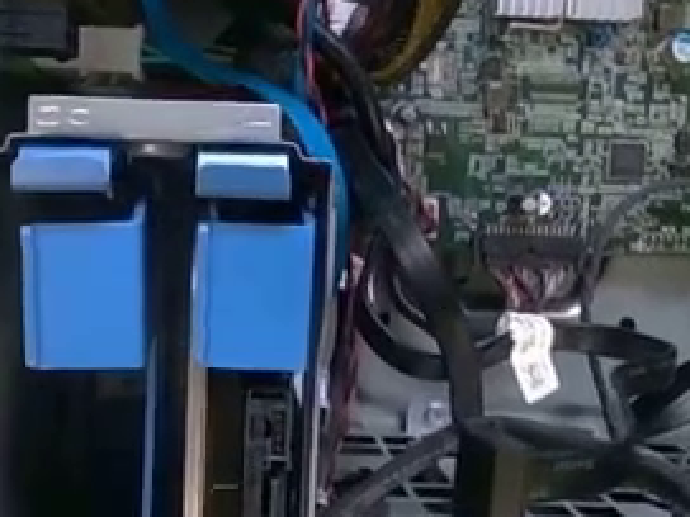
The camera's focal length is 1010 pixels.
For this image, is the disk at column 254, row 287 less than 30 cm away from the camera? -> Yes
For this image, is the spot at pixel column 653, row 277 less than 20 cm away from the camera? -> No
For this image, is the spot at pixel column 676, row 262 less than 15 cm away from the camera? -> No
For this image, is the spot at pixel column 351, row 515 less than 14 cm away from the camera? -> No
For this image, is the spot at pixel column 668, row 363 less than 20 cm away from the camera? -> No
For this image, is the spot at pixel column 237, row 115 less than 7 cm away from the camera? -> No
